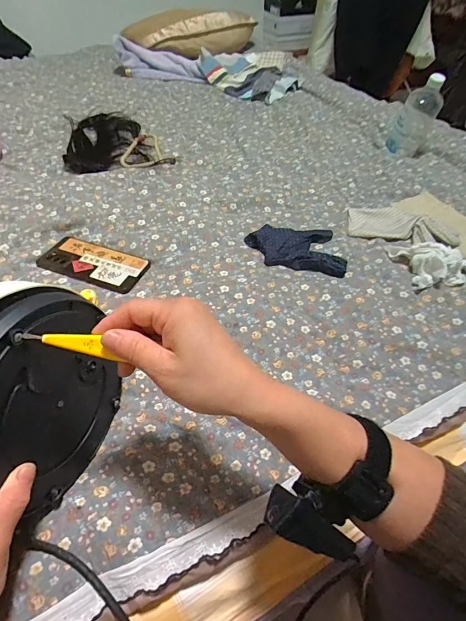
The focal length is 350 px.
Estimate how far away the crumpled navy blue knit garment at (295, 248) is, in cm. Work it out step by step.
Edges: (245, 243), (346, 260)
Physical size across the view ≈ 17.3 cm
Size in the image = sqrt((346 - 245)^2 + (260 - 243)^2) = 102 px
Distance from the camera = focal length * physical size / size in the image = 350 * 17.3 / 102 = 59.4 cm
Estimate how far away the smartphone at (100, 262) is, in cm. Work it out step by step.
Edges: (48, 251), (140, 278)
Physical size across the view ≈ 15.3 cm
Size in the image = sqrt((140 - 48)^2 + (278 - 251)^2) = 96 px
Distance from the camera = focal length * physical size / size in the image = 350 * 15.3 / 96 = 55.8 cm
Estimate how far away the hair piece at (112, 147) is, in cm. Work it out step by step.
Edges: (64, 166), (175, 157)
Physical size across the view ≈ 26.0 cm
Size in the image = sqrt((175 - 64)^2 + (166 - 157)^2) = 111 px
Distance from the camera = focal length * physical size / size in the image = 350 * 26.0 / 111 = 82.0 cm
